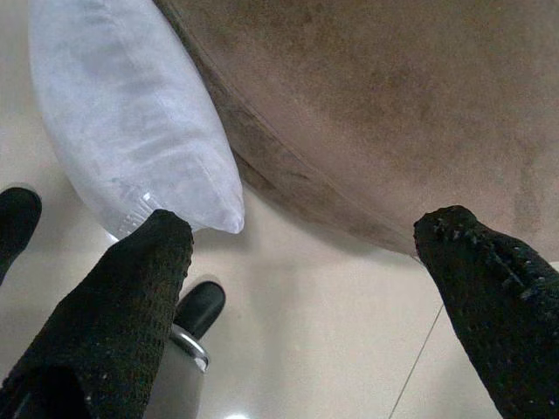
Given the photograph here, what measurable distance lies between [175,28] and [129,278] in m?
0.321

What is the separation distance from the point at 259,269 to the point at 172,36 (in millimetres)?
473

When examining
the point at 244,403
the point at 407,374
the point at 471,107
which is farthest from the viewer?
the point at 407,374

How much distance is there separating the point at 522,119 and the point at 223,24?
35.2 centimetres

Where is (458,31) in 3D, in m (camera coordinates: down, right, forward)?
(-0.187, 0.197, 0.385)

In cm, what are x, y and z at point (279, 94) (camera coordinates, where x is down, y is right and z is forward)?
(-11.0, 0.2, 35.7)

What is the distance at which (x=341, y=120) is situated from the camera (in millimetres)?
359

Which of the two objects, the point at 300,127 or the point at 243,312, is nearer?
the point at 300,127

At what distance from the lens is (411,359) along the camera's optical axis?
79.2cm

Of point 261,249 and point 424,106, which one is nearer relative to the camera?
point 424,106

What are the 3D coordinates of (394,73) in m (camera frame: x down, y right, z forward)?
(-0.133, 0.120, 0.362)

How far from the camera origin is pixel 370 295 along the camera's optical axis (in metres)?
0.773

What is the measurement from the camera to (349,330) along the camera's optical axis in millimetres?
747

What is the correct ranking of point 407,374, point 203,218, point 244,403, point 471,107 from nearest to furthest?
point 203,218, point 471,107, point 244,403, point 407,374

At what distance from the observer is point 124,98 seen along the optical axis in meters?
0.309

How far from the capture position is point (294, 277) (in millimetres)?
715

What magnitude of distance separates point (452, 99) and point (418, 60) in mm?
55

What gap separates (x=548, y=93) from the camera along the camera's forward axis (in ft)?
1.390

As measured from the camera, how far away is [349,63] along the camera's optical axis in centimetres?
35.3

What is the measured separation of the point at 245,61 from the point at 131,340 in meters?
0.332

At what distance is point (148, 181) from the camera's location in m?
0.318

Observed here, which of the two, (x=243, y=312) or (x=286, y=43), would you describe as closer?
(x=286, y=43)

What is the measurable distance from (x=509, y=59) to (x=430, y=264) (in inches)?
16.74
